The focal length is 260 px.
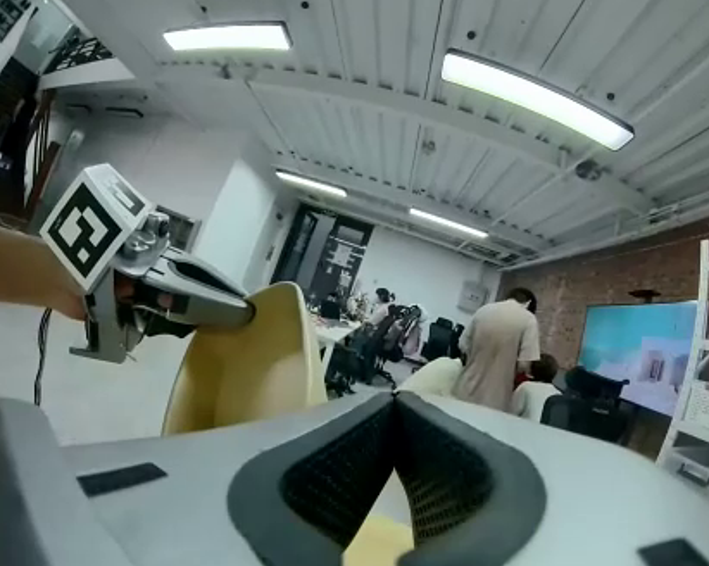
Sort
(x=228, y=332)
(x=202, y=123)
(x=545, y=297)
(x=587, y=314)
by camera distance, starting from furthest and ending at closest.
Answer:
(x=202, y=123) → (x=545, y=297) → (x=587, y=314) → (x=228, y=332)

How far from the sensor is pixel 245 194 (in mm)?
4058

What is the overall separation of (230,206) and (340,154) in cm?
187.0

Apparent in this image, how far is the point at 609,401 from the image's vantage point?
887 millimetres

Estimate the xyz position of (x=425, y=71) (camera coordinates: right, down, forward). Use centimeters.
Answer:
(49.2, -162.0, 158.8)

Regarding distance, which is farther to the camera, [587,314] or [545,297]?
[545,297]

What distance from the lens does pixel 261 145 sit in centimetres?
389.4

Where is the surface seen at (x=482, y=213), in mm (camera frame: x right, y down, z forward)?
(1968, -1086, 3645)

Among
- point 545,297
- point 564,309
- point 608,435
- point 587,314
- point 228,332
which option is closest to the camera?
point 228,332

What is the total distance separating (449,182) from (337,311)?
2216 millimetres

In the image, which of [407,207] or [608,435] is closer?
[608,435]

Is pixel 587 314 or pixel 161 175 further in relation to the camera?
pixel 161 175

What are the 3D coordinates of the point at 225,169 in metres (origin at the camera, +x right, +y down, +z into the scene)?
(-1.962, -1.635, 3.563)

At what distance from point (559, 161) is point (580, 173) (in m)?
0.41

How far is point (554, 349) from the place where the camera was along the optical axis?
267.9 centimetres

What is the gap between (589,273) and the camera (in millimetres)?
2384

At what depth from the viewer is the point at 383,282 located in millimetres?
4563

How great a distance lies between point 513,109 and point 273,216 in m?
4.30

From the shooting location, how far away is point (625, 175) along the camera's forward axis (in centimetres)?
148.1

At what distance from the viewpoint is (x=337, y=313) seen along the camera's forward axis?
3032 millimetres

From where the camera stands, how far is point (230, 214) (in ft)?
12.87

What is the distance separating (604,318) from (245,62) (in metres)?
4.16

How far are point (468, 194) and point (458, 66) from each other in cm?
243.9
